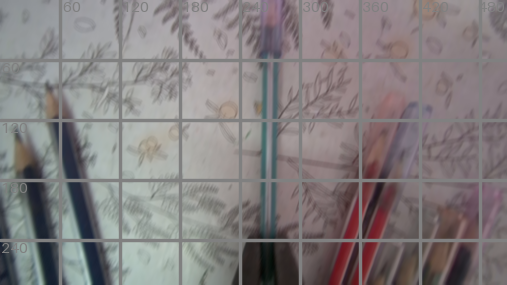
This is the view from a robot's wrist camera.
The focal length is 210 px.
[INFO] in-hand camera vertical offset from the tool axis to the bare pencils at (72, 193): Up by 2.1 centimetres
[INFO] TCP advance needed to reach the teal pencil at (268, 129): 2.5 centimetres
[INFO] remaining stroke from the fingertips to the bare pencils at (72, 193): 1.1 centimetres
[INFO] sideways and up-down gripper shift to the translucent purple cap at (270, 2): Right by 0.1 centimetres, up by 9.5 centimetres
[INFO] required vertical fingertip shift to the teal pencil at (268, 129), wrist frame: Up by 4.5 centimetres
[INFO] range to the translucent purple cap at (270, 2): 10.0 centimetres
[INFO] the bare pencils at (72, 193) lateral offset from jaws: Left by 9.2 centimetres
